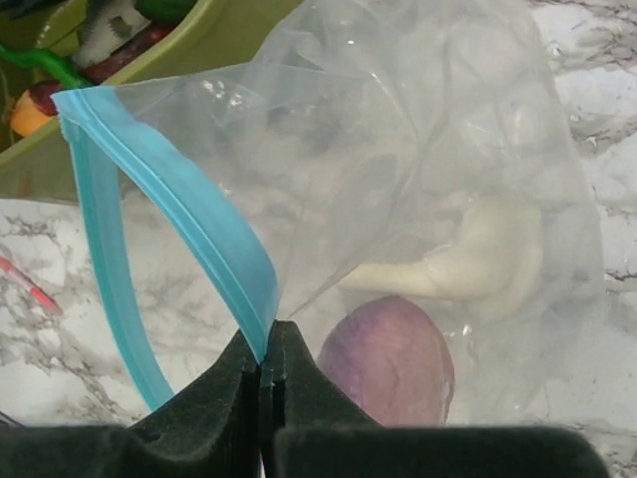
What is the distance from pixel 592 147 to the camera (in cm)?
36.7

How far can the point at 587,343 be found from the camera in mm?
355

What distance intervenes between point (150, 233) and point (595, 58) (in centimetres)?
40.8

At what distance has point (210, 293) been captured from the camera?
497 millimetres

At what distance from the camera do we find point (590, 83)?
373 millimetres

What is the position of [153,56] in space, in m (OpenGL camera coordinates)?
(-0.100, 0.110, -0.327)

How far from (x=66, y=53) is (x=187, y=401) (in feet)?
2.005

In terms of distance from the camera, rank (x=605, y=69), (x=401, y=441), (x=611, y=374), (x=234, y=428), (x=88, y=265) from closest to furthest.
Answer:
1. (x=401, y=441)
2. (x=234, y=428)
3. (x=611, y=374)
4. (x=605, y=69)
5. (x=88, y=265)

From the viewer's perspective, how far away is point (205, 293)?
1.638ft

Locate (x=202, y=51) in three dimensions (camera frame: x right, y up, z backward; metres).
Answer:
(-0.074, 0.118, -0.345)

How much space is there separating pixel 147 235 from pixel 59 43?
25.3 cm

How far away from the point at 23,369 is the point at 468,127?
0.585 m

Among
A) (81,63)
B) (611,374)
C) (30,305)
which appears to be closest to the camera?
(611,374)

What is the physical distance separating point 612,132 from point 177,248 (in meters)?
0.374

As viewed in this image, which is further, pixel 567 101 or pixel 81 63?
pixel 81 63

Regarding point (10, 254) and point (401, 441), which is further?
point (10, 254)

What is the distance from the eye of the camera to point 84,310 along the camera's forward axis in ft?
1.887

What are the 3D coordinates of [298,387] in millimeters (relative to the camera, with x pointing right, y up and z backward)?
(-4, -26, -93)

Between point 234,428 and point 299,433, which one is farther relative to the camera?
point 234,428

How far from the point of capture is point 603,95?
36.9 centimetres

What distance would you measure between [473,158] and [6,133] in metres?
0.506

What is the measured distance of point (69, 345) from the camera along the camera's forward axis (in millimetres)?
579

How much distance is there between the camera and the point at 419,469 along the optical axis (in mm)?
32
